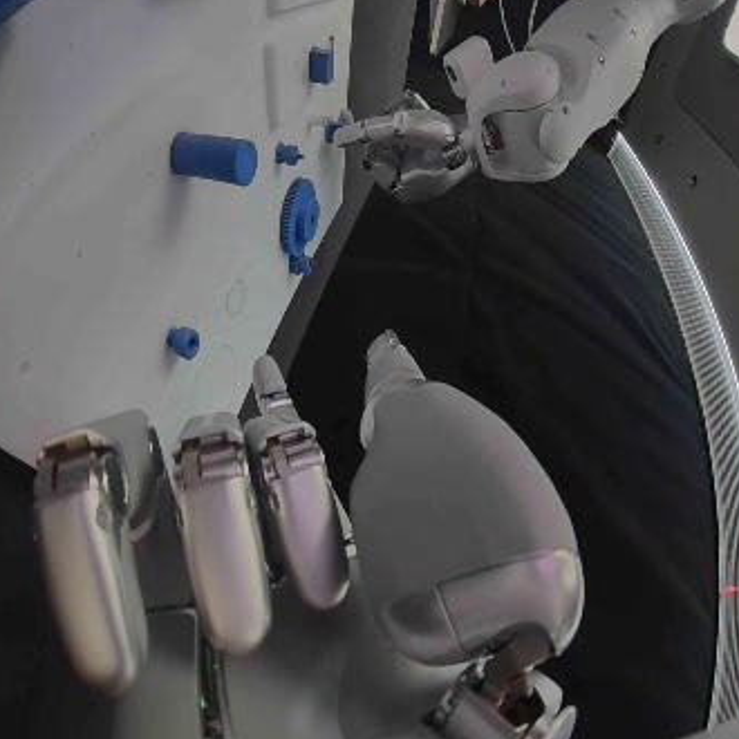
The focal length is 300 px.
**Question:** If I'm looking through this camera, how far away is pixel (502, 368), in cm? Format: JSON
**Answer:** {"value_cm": 83.2}

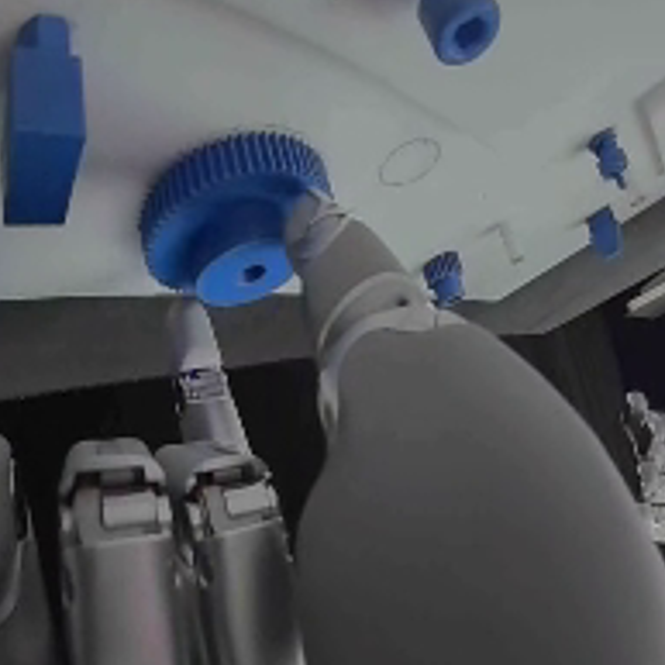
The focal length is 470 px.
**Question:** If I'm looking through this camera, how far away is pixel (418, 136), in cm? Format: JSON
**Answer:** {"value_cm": 14.5}

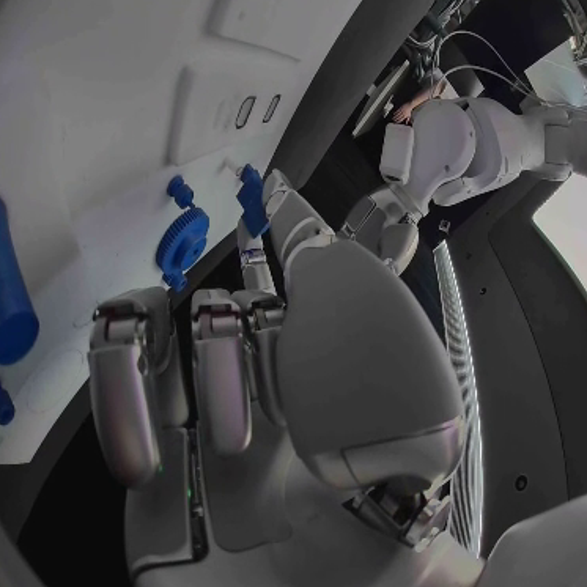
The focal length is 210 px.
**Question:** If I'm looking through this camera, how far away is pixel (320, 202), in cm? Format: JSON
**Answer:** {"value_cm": 123.3}

